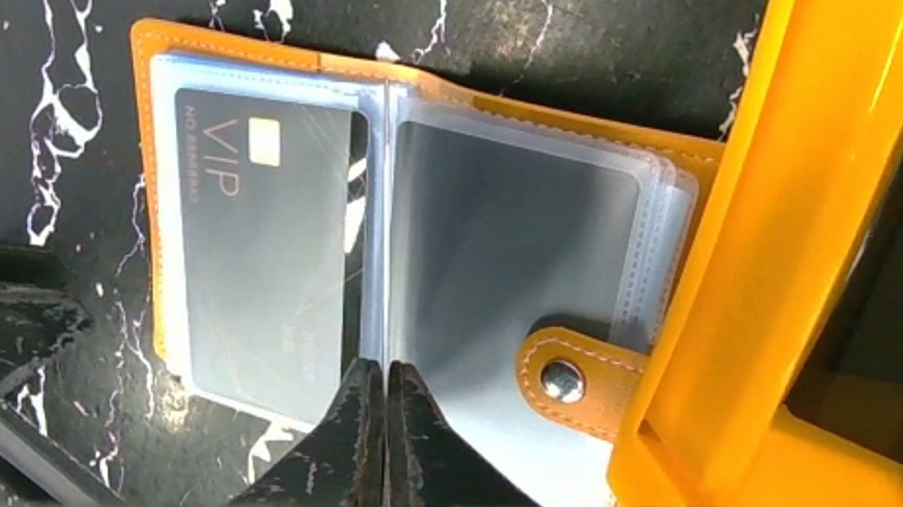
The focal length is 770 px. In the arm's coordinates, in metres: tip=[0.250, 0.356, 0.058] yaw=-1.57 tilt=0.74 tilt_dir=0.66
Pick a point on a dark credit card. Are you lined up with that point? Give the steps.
Dark credit card: at (275, 173)
Spot straight below the gripper: (454, 333)
Offset right in the picture ≈ -0.045 m
Offset up in the picture ≈ 0.034 m
Picture right, in the arm's axes = (cos(yaw), sin(yaw)) = (cos(-1.57), sin(-1.57)) = (0.001, -1.000)
Picture up, in the arm's axes = (-sin(yaw), cos(yaw)) = (1.000, 0.001)
Move = offset right × picture right + offset up × picture up = -0.045 × (0.001, -1.000) + 0.034 × (1.000, 0.001) = (0.034, 0.045) m
Goal = tip + move = (0.250, 0.356) + (0.034, 0.045) = (0.284, 0.401) m
Distance to move = √(0.034² + 0.045²) = 0.056 m
Lined up (within 0.02 m)? 0.056 ≥ 0.02, so no
